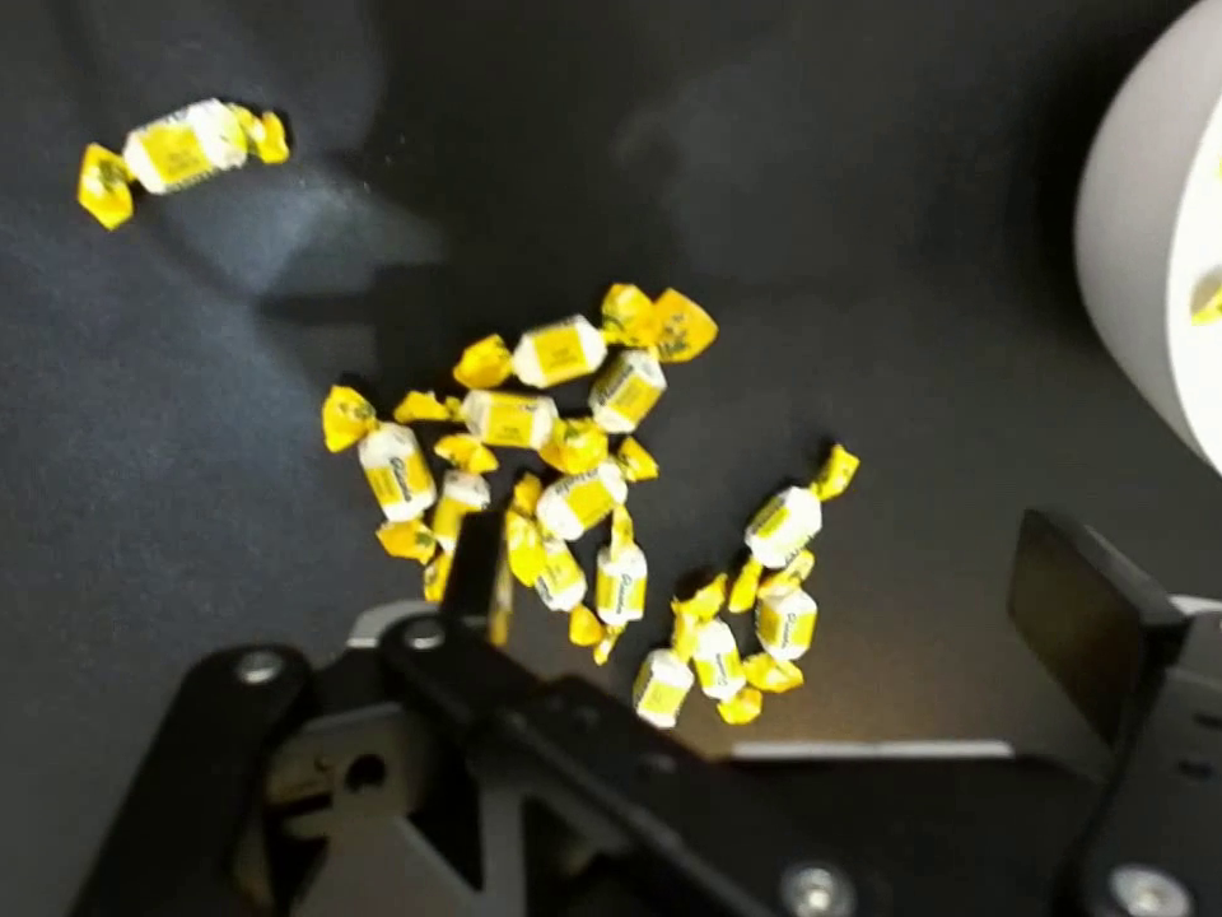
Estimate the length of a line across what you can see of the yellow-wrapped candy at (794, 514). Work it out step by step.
Actual size: about 5.3 cm
Opposite edges: (735, 580), (850, 454)
Size in the image = sqrt((850 - 735)^2 + (580 - 454)^2) = 171 px
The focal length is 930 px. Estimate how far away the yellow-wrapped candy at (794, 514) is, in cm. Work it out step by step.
Depth = focal length * actual size / size in the image = 930 * 5.3 / 171 = 28.8 cm
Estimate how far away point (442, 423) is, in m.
0.269
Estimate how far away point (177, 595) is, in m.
0.275
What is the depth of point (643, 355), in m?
0.265
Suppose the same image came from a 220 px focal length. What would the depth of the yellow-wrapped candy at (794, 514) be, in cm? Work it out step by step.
Depth = focal length * actual size / size in the image = 220 * 5.3 / 171 = 6.8 cm
